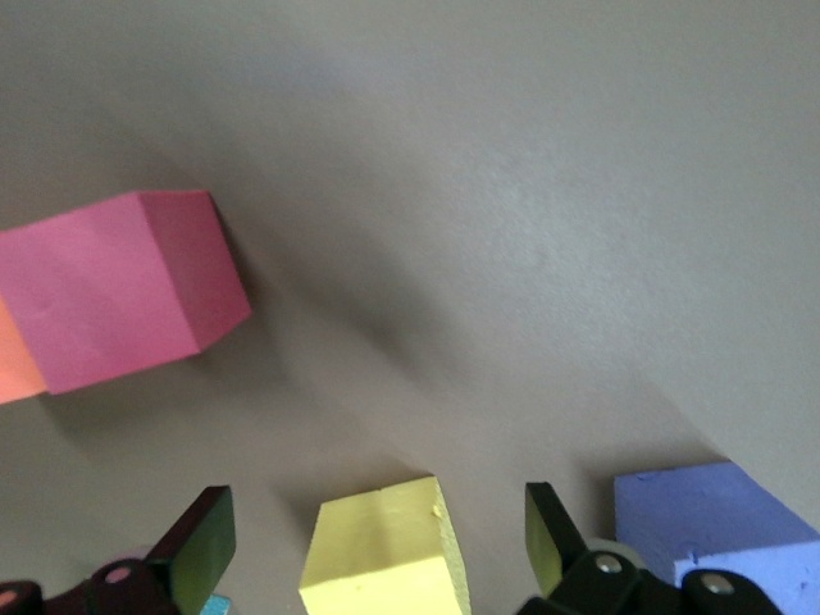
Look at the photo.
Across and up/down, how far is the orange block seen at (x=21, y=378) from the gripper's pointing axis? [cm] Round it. Left: 13 centimetres and up: 3 centimetres.
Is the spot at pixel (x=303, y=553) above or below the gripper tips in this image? Below.
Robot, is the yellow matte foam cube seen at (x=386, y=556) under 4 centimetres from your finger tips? No.
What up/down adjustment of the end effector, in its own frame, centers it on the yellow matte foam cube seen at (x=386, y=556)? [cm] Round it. Down: 5 centimetres.
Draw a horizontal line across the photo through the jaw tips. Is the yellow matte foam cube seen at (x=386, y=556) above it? No.
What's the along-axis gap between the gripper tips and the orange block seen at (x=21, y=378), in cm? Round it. 2 centimetres.
